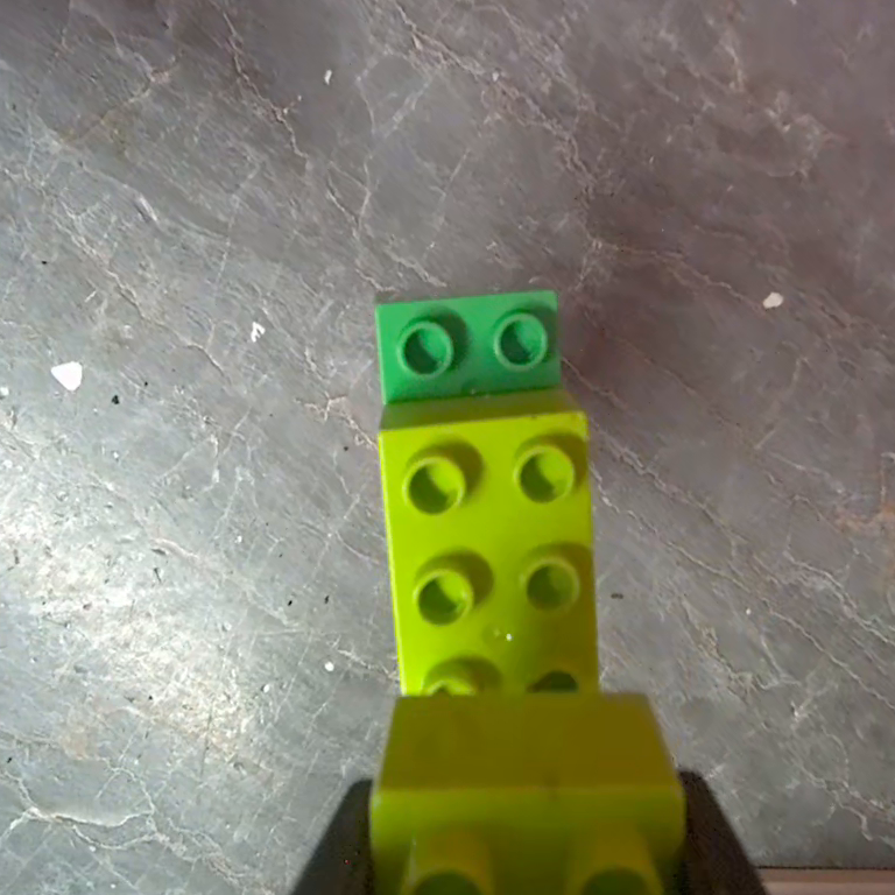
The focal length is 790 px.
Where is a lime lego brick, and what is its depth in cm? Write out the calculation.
Position in the image: (488, 493)
Opposite edges: (388, 549), (591, 538)
Size in pixels = √((591 - 388)² + (549 - 538)²) = 203 px
True size ≈ 3.1 cm
Depth = focal length · true size / size in pixels = 790 · 3.1 / 203 = 12.1 cm
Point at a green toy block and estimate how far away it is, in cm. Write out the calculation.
Position in the image: (457, 347)
Opposite edges: (379, 355), (555, 339)
Size in pixels = √((555 - 379)² + (355 - 339)²) = 177 px
True size ≈ 3.0 cm
Depth = focal length · true size / size in pixels = 790 · 3.0 / 177 = 13.4 cm
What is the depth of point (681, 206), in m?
0.278
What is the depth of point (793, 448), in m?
0.298
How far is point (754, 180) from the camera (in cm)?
28.1
